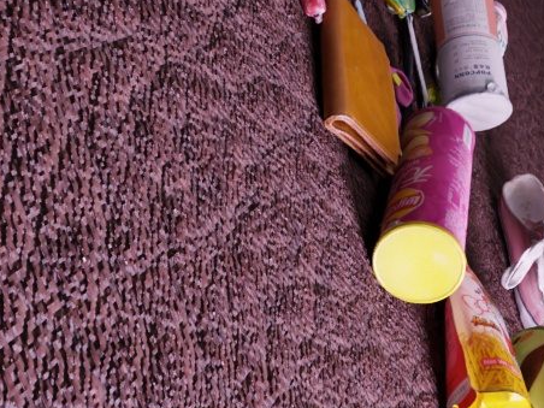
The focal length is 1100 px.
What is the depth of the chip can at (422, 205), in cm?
92.8
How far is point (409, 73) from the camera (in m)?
1.114
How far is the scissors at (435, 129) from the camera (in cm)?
106.2
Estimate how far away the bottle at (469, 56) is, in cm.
131.8
